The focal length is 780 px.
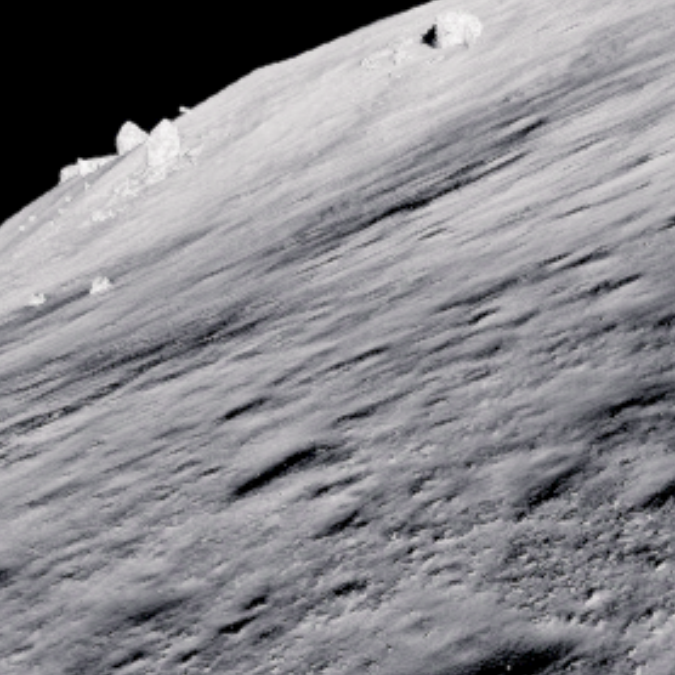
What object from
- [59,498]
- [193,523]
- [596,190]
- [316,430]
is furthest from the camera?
[596,190]

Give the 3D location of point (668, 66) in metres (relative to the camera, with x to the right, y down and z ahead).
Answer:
(11.44, -9.48, 29.78)

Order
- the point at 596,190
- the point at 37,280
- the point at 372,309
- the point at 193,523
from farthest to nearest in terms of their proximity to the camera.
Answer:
the point at 37,280
the point at 596,190
the point at 372,309
the point at 193,523

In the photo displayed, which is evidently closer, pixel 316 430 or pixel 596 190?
pixel 316 430

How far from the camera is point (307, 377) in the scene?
13.6 meters

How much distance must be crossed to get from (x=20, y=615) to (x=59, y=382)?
13293 mm

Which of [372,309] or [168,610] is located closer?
[168,610]

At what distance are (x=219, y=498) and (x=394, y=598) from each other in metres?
3.97

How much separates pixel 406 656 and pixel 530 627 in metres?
0.97

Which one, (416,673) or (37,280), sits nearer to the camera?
(416,673)

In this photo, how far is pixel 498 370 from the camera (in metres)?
10.9

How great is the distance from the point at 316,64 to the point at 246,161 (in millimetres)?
18044

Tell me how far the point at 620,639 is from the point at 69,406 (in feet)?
50.7

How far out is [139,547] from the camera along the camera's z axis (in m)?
9.73

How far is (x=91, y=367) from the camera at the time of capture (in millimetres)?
21730

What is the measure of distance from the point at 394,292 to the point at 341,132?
3576cm

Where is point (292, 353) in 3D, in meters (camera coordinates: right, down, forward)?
(-0.97, 0.34, 15.33)

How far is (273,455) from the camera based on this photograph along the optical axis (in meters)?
11.0

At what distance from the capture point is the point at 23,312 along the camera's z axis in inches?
1676

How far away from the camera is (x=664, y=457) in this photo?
7.50 m

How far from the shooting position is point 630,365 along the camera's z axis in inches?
377

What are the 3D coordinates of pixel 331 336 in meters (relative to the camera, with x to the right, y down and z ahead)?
(-0.21, 0.00, 15.40)

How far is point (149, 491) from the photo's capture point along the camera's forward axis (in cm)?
1140
